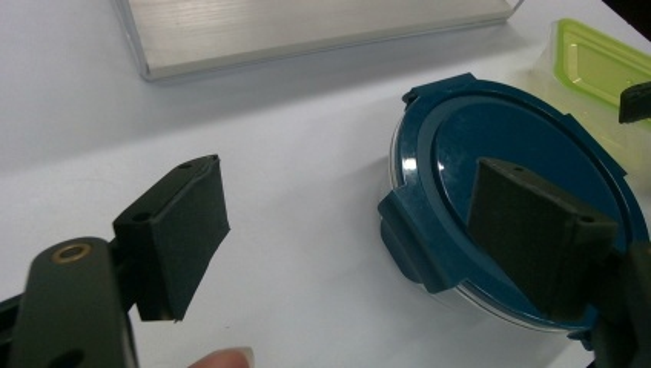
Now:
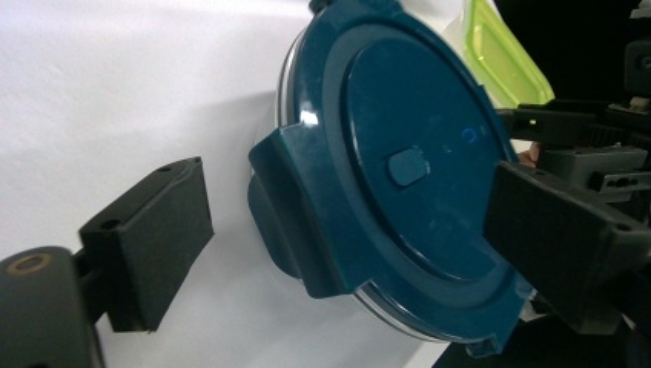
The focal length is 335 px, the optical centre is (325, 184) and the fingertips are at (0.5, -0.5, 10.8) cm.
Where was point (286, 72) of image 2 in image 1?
[392, 149]
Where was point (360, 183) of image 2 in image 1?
[452, 215]
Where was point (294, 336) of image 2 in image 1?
[431, 336]
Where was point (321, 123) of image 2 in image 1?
[421, 181]
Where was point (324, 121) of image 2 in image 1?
[423, 179]
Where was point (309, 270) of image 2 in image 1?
[426, 276]
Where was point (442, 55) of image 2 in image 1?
[520, 102]
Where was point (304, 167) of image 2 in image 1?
[412, 211]
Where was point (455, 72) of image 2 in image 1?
[534, 112]
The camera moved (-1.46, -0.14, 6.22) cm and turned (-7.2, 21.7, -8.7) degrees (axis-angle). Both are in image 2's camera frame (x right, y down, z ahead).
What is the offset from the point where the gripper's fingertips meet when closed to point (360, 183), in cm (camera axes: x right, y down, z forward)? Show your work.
Match in image 1: (452, 215)
Lens distortion: small
Without the rotation = (452, 215) rotated by (7.2, -21.7, 8.7) degrees = (317, 180)
Shift in x = 317 − 360 = -43 px
Pixels from centre = 317 − 325 = -8 px
Depth = (focal length × move right − pixels from centre × move ahead) ÷ shift = (335 × (-1.46) − (-8) × 6.22) ÷ (-43) = (-489.1 − (-49.76)) ÷ (-43) = -439.34 ÷ (-43) = 10.2 cm
Right of the camera = (x − centre x) × depth ÷ focal length = (360 − 325) × 10.2 ÷ 335 = 1.1 cm
Down from the camera = (y − centre y) × depth ÷ focal length = (183 − 184) × 10.2 ÷ 335 = 0.0 cm
From the fingertips = (right, down, depth) − fingertips = (1.1, 0.0, 10.2) − (0.5, -0.5, 10.8) = (0.6, 0.5, -0.6) cm
Between the fingers? yes
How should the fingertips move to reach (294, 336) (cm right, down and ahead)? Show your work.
Match in image 1: (431, 336)
Lens distortion: small
Without the rotation = (431, 336) rotated by (7.2, -21.7, 8.7) degrees = (280, 287)
Shift in y = 287 − 336 = -49 px
Pixels from centre = 287 − 184 = 103 px
Depth = (focal length × move down − pixels from centre × move ahead) ÷ shift = (335 × (-0.14) − 103 × 6.22) ÷ (-49) = (-46.9 − 640.66) ÷ (-49) = -687.56 ÷ (-49) = 14.0 cm
Right of the camera = (x − centre x) × depth ÷ focal length = (294 − 325) × 14.0 ÷ 335 = -1.3 cm
Down from the camera = (y − centre y) × depth ÷ focal length = (336 − 184) × 14.0 ÷ 335 = 6.4 cm
From the fingertips = (right, down, depth) − fingertips = (-1.3, 6.4, 14.0) − (0.5, -0.5, 10.8) = (-1.8, 6.9, 3.2) cm
Between the fingers? no
